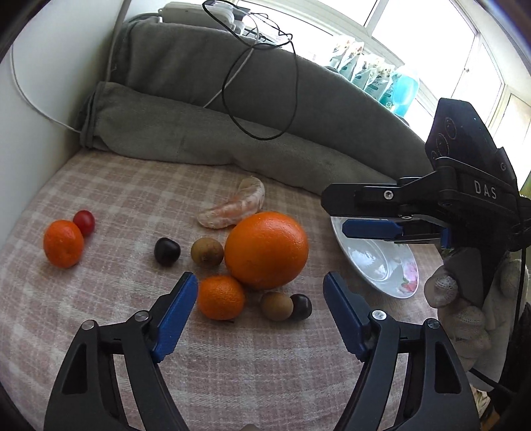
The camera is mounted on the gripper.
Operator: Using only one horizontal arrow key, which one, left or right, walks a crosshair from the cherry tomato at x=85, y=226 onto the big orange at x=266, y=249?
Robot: right
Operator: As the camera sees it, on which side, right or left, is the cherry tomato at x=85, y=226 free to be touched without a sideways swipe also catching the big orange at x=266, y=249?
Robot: left
